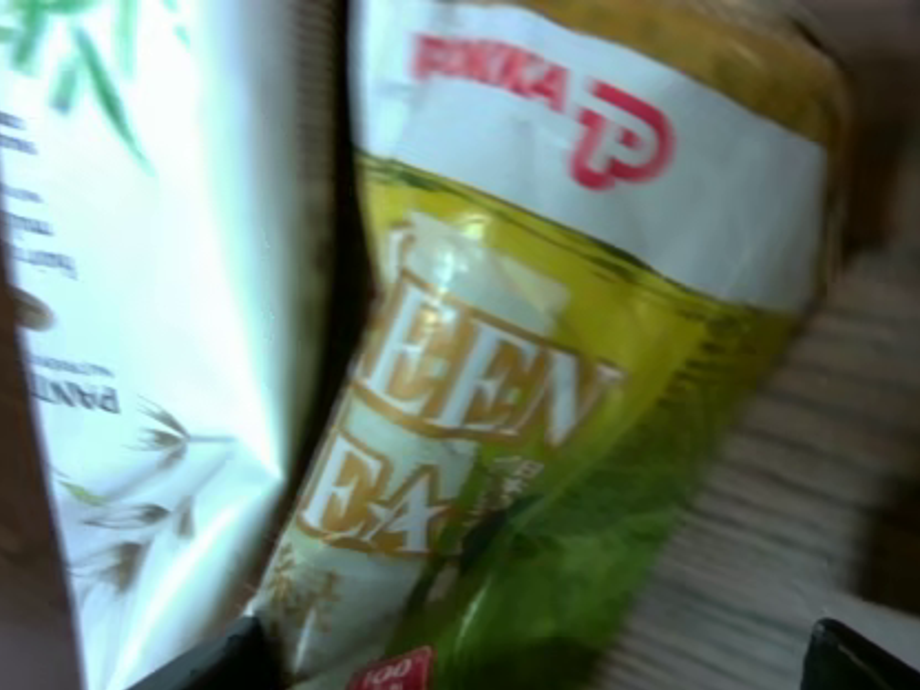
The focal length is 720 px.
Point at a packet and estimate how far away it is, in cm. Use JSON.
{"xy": [158, 100], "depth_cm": 10.5}
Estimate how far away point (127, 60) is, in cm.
10.4
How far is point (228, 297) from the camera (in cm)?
11.8
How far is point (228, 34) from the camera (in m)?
0.11
